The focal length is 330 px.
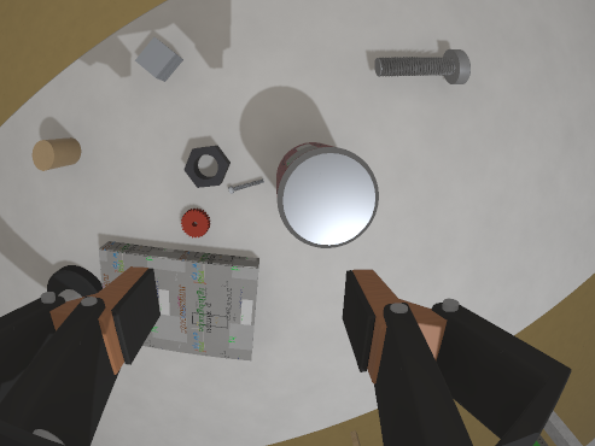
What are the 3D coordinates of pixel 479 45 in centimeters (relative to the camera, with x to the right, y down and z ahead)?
(21.6, -20.3, 30.5)

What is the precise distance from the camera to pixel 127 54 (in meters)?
0.284

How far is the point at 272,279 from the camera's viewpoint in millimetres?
363

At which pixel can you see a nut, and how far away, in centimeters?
(196, 171), 31.0 centimeters

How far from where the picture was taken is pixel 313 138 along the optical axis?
1.062 ft

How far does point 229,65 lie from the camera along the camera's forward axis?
298 mm

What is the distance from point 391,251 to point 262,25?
279 mm

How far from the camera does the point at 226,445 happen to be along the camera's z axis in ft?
1.448

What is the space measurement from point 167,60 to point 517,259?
48.4 cm

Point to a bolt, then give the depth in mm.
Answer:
(245, 186), 326 mm

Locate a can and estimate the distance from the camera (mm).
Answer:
[325,194], 228 mm

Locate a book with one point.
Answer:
(194,298)

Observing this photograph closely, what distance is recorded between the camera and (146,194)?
327 mm

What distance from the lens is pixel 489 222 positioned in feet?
1.195

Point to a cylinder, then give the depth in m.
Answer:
(56, 153), 0.259 m

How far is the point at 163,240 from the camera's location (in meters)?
0.342

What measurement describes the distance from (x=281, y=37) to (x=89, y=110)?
221mm

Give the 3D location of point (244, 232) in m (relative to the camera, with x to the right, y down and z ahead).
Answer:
(-0.056, 0.010, 0.346)

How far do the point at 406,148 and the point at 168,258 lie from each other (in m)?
0.275

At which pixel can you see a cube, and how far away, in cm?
(158, 59), 26.3 cm
